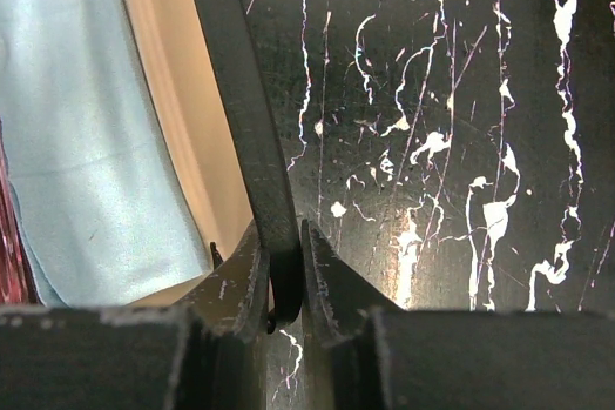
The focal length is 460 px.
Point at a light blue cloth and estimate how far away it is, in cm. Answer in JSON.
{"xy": [109, 232], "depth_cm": 16.9}
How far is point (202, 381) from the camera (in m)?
0.05
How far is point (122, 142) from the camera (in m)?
0.17
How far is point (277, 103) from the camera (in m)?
0.20
